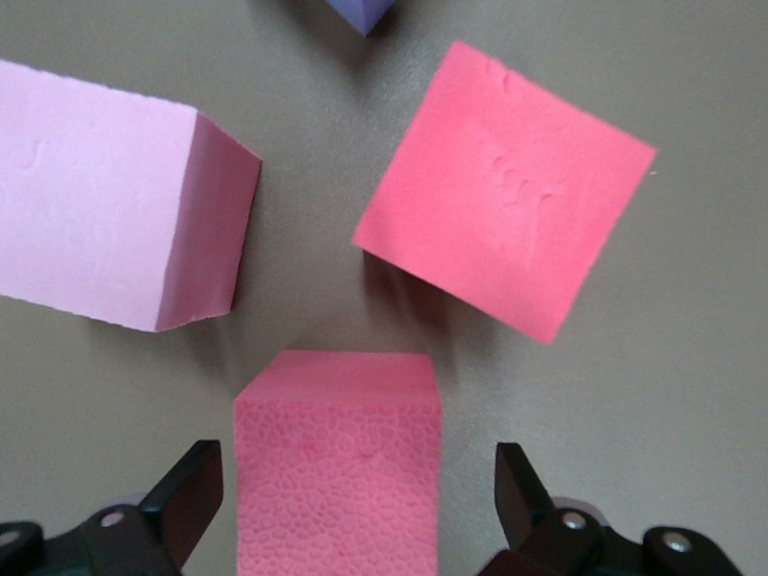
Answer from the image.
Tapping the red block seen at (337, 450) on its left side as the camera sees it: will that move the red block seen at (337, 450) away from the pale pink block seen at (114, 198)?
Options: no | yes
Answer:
yes
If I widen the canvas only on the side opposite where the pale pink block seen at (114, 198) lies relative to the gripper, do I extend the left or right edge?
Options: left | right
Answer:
right
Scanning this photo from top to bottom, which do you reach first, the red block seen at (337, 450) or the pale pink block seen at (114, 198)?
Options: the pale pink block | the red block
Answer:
the pale pink block
